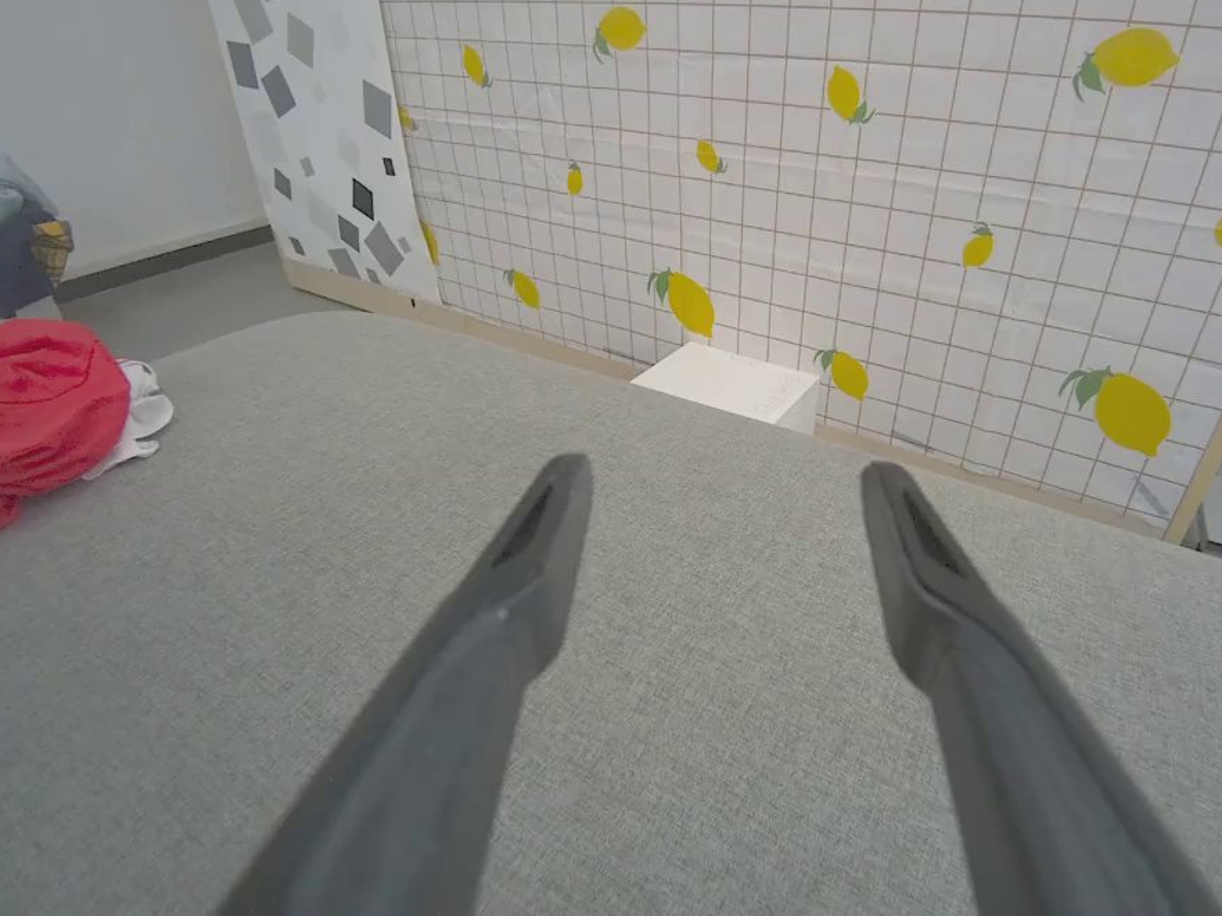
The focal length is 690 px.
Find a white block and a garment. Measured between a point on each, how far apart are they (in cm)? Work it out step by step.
White block: at (747, 387), depth ≈ 94.3 cm
Garment: at (150, 405), depth ≈ 42.5 cm
Offset in the image plane ≈ 41.2 cm
Depth offset = 94.3 - 42.5 = 51.8 cm
Straight-line distance = √(offset in the image plane² + depth offset²) = √(41.2² + 51.8²) = 66.2 cm
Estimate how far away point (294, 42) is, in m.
1.210
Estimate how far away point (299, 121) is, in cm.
130.3
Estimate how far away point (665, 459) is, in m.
0.404
